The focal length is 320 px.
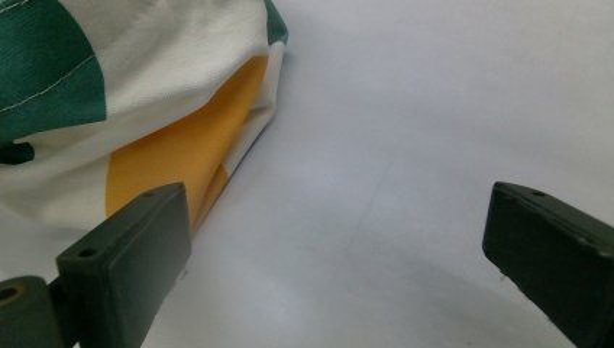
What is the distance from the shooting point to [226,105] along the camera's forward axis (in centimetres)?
15.0

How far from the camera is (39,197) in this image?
0.472 feet

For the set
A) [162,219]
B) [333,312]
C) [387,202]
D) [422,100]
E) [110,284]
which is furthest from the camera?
[422,100]

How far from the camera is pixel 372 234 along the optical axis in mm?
143

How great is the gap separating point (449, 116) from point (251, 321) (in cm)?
14.1

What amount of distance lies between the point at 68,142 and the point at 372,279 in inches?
5.68

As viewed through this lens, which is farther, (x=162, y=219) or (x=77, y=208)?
(x=77, y=208)

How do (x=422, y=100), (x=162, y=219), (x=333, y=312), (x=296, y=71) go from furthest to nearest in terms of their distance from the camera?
(x=296, y=71) → (x=422, y=100) → (x=333, y=312) → (x=162, y=219)

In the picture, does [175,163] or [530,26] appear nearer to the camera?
[175,163]

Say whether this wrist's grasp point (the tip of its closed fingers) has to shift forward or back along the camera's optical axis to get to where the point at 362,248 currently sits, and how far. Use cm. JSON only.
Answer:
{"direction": "forward", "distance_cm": 2.8}

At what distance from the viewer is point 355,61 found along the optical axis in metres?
0.199

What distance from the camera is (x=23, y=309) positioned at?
1.99 inches

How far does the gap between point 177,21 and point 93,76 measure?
1.57 inches

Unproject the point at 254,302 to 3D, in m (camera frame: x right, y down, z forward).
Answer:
(-0.023, 0.056, 0.136)

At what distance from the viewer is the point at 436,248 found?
135 mm

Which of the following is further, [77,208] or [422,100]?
[422,100]

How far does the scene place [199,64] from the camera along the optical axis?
0.423 feet

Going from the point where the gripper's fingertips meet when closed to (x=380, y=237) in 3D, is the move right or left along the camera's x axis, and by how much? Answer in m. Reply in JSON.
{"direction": "right", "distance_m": 0.024}

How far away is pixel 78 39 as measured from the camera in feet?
0.333

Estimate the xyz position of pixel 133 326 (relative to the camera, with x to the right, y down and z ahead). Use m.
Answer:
(-0.037, 0.033, 0.068)

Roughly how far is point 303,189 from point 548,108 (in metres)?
0.133

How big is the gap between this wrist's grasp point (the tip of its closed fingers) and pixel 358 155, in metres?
0.057

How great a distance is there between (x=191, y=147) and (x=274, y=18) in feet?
0.324

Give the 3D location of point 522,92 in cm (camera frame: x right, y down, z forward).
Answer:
(11.6, -4.4, 16.8)

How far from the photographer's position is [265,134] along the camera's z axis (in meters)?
0.181

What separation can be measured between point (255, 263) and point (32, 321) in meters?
0.097

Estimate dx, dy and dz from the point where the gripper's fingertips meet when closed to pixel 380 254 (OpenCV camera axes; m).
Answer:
(0.023, 0.029, 0.025)
